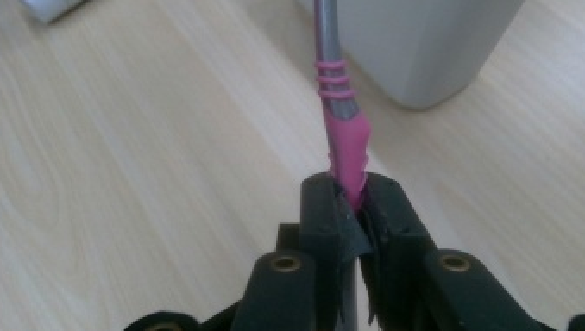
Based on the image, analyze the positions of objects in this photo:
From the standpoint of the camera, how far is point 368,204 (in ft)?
0.302

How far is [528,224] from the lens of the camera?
0.206 m

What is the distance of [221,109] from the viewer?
24.6 cm

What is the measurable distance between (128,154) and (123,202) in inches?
1.24

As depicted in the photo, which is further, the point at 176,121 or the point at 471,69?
the point at 176,121

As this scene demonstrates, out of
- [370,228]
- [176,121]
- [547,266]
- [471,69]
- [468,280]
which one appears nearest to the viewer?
[468,280]

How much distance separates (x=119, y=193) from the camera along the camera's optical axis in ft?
0.739

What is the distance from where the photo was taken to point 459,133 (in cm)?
23.2

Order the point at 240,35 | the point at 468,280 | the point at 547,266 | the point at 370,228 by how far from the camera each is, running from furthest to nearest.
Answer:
the point at 240,35
the point at 547,266
the point at 370,228
the point at 468,280

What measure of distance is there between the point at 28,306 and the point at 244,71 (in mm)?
183

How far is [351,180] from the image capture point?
0.316 ft

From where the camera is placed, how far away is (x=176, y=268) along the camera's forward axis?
0.675 feet

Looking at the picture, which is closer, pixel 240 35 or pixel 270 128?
pixel 270 128

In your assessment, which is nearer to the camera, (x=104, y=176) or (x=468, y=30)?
(x=468, y=30)

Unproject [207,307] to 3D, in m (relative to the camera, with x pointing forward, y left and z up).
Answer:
(0.196, 0.044, -0.075)

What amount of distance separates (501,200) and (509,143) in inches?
1.57

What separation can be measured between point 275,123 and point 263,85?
0.100ft

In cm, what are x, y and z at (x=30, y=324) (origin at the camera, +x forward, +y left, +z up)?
(19.7, 13.5, -8.3)

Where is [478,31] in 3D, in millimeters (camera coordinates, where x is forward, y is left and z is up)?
(181, -92, 66)

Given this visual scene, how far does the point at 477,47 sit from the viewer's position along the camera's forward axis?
0.196 meters

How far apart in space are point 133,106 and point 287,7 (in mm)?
130

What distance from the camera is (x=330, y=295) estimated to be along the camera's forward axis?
7.6cm

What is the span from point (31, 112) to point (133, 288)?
140 mm
